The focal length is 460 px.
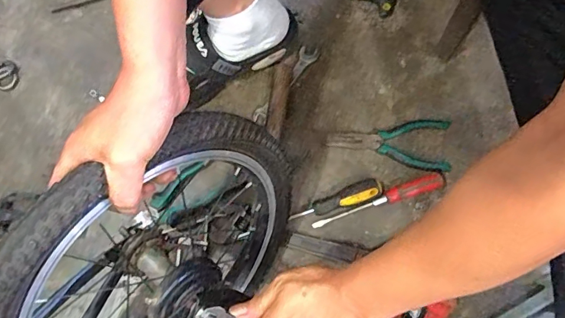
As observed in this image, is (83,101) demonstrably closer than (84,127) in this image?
No

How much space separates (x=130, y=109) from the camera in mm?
346

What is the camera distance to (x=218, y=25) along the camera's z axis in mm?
612

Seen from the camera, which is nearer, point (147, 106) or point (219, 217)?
point (147, 106)

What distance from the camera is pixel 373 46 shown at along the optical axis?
74.7 centimetres

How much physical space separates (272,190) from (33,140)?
0.429 metres

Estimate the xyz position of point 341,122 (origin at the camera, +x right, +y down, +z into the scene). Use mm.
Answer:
(93, -57, 727)

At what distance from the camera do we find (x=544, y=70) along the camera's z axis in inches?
17.20

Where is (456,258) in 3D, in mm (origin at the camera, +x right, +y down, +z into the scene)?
(120, 68, 319)

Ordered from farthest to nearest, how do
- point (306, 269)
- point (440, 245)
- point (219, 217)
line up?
1. point (219, 217)
2. point (306, 269)
3. point (440, 245)

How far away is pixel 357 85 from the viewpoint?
739 millimetres

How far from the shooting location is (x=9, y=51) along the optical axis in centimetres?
76.5

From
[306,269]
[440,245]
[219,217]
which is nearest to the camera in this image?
[440,245]

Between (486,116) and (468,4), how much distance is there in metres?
0.190

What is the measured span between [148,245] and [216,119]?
180mm

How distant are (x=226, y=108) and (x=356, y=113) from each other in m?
0.207

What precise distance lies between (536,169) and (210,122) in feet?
0.866

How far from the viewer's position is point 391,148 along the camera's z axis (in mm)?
713

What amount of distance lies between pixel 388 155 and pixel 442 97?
13.1 centimetres

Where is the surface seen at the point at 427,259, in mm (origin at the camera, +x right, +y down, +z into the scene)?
(107, 74, 340)

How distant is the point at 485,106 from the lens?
720mm

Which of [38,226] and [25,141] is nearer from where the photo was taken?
[38,226]

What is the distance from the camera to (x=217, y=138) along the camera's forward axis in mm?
424
